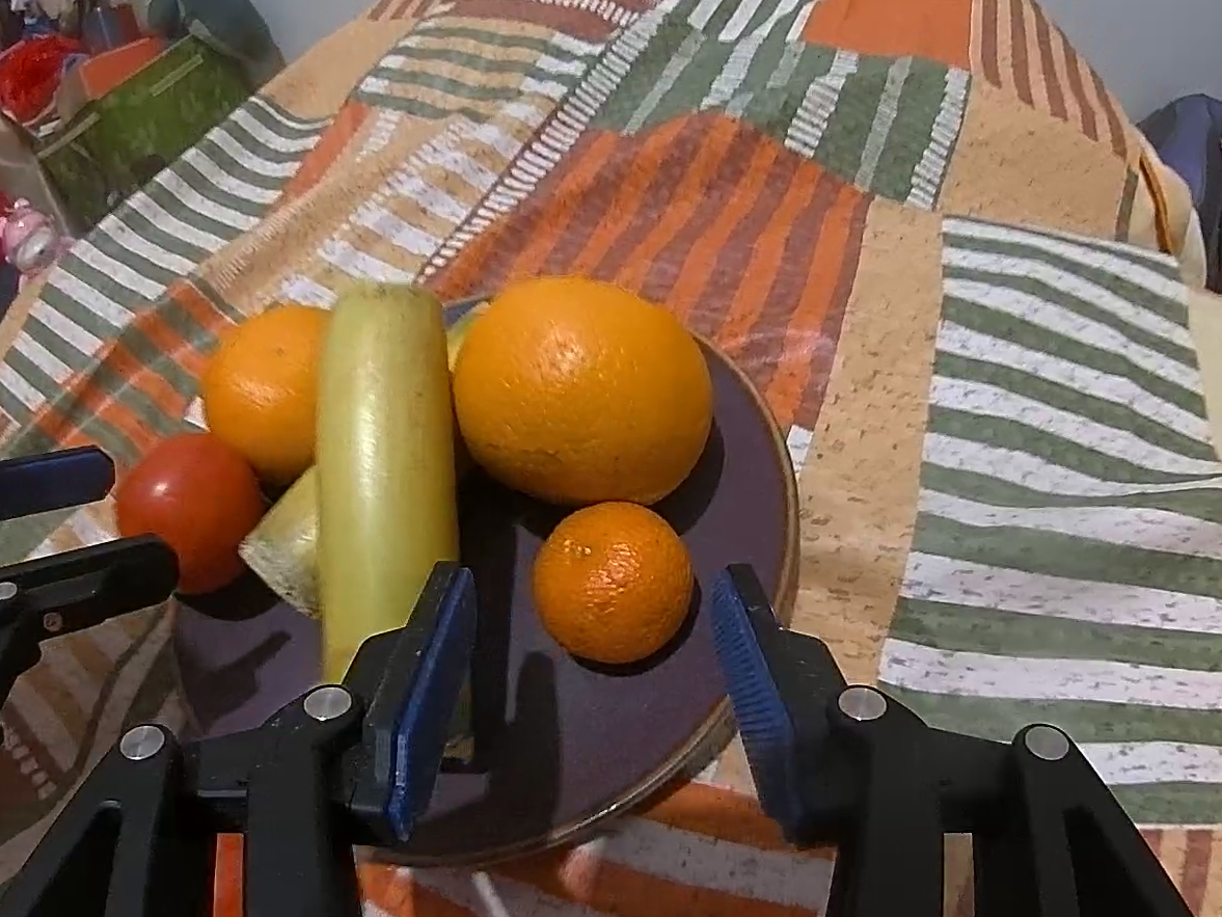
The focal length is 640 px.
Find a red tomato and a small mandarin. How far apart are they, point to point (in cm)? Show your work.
Red tomato: at (193, 508), depth ~ 15.4 cm
Small mandarin: at (614, 583), depth ~ 13.4 cm
Offset in the image plane ~ 11.6 cm
Depth offset = 15.4 - 13.4 = 2.0 cm
Total distance = sqrt(offset in the image plane**2 + depth offset**2) = sqrt(11.6**2 + 2.0**2) = 11.8 cm
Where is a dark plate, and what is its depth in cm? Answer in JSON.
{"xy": [754, 446], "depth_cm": 16.9}
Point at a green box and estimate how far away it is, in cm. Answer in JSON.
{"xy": [131, 124], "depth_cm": 102.3}
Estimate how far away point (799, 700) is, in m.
0.077
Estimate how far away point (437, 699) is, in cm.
8.6
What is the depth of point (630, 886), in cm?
11.3
